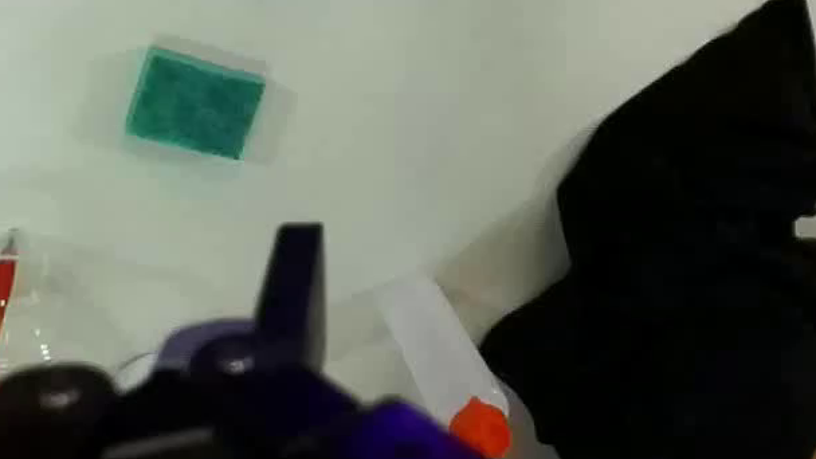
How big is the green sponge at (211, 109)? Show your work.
Physical size ≈ 8.3 cm
Opposite edges: (136, 88), (253, 122)
Size in the image = √((253 - 136)² + (122 - 88)²) = 122 px
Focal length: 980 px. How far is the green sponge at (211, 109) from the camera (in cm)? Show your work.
Depth = focal length × physical size / size in the image = 980 × 8.3 / 122 = 66.7 cm
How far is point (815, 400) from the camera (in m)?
0.790
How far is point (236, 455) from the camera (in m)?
0.107
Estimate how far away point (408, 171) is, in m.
0.769
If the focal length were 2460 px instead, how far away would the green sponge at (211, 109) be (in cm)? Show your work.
Depth = focal length × physical size / size in the image = 2460 × 8.3 / 122 = 167.4 cm
